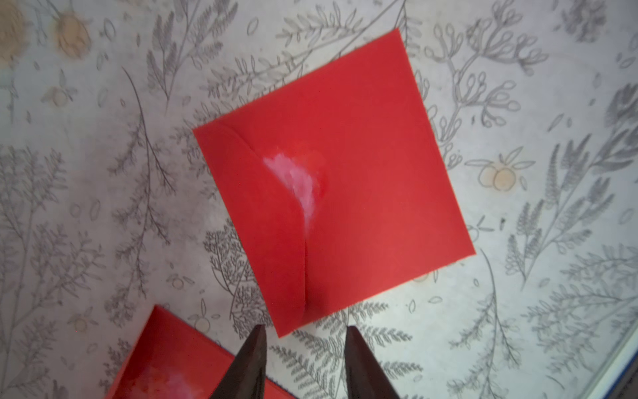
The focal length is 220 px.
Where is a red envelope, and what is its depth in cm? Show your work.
Position in the image: (324, 161)
Endpoints: (295, 80), (383, 290)
Apparent size = √((383 − 295)² + (290 − 80)²) = 228 px
Physical size ≈ 10.7 cm
Distance from the camera = focal length × physical size / apparent size = 220 × 10.7 / 228 = 10.3 cm
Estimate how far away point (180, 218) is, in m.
0.116
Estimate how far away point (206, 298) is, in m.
0.120
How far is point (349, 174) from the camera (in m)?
0.110
